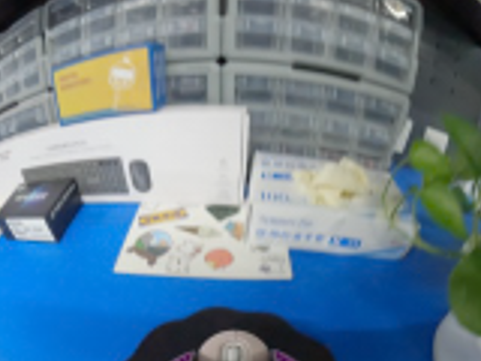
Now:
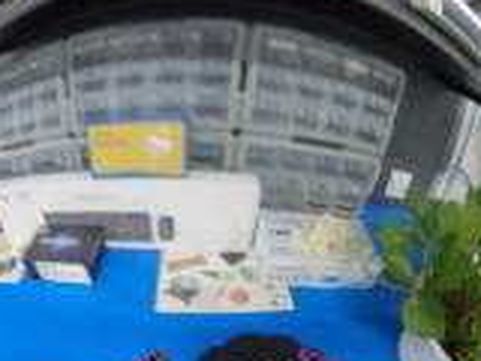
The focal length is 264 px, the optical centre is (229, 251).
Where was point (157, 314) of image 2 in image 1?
[116, 276]
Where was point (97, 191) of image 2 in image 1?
[66, 138]
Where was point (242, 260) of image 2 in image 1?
[232, 214]
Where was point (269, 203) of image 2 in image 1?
[269, 146]
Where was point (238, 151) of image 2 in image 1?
[225, 82]
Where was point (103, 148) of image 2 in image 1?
[68, 91]
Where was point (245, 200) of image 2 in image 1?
[230, 135]
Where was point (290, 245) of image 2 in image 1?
[288, 190]
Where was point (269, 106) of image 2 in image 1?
[257, 28]
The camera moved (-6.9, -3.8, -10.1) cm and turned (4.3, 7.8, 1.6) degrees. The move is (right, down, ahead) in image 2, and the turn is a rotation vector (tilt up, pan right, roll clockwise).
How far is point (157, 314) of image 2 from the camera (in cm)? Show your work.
Same point in image 1: (116, 276)
Lens distortion: too large to triangulate
Depth by eye ~ 37.1 cm
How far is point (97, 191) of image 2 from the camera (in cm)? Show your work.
Same point in image 1: (66, 138)
Lens distortion: too large to triangulate
Depth by eye ~ 38.0 cm
